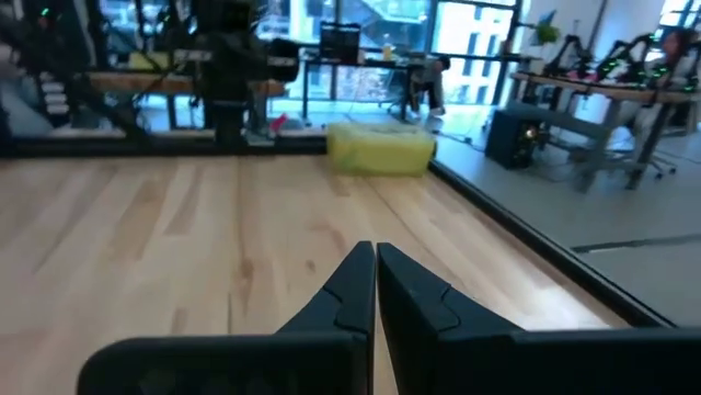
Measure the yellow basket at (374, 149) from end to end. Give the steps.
True size ≈ 19.0 cm
Endpoints: (327, 148), (433, 151)
Apparent size = √((433 − 327)² + (151 − 148)²) = 106 px
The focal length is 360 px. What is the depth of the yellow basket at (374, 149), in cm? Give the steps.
Distance = focal length × true size ÷ apparent size = 360 × 19.0 ÷ 106 = 64.5 cm
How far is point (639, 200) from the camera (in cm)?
292.8
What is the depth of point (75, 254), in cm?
36.0
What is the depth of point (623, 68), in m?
2.990
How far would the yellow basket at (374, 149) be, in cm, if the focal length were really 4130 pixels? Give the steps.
Distance = focal length × true size ÷ apparent size = 4130 × 19.0 ÷ 106 = 740.3 cm
